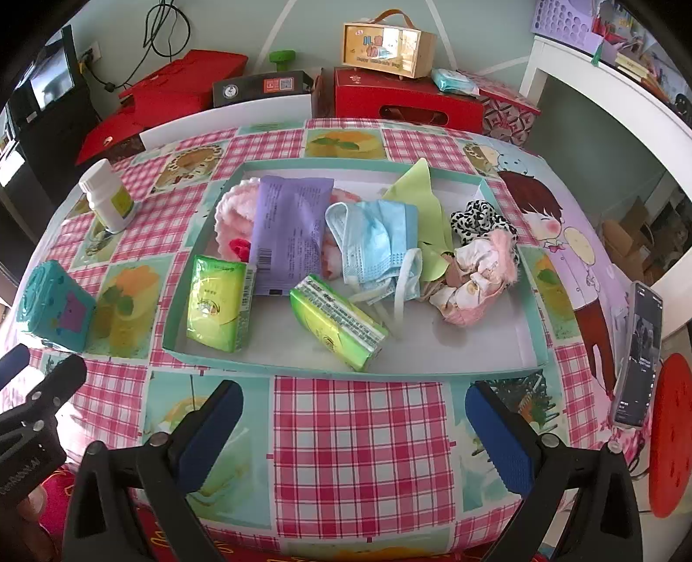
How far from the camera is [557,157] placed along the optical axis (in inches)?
28.95

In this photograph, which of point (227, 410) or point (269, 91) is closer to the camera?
point (227, 410)

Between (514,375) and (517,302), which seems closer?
(514,375)

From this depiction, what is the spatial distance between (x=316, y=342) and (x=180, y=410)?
12.4 cm

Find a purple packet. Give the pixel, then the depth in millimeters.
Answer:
(290, 233), 205 millimeters

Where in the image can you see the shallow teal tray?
[347,371]

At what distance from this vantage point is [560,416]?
6.08 inches

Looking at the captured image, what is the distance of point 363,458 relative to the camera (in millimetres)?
149

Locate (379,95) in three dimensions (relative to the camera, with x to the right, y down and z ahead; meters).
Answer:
(0.065, -0.385, 0.452)

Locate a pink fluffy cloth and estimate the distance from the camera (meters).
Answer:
(231, 206), 0.218 meters

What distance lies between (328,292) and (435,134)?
37.9cm

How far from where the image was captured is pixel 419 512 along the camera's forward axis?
0.406 ft

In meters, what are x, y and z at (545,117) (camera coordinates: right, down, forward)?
(0.694, -0.607, 0.617)

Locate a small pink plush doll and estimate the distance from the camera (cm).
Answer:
(474, 276), 17.4 cm

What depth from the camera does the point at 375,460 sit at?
14.8 cm

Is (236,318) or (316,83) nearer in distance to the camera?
(236,318)

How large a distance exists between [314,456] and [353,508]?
4.6 cm

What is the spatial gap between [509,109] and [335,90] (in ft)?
1.43

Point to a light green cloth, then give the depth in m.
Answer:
[419,185], 0.270 m

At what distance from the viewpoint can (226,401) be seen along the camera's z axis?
86 mm

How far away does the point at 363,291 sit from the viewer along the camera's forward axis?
0.614ft

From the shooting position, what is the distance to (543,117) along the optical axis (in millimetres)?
620

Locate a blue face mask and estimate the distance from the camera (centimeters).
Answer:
(373, 243), 19.9 centimeters
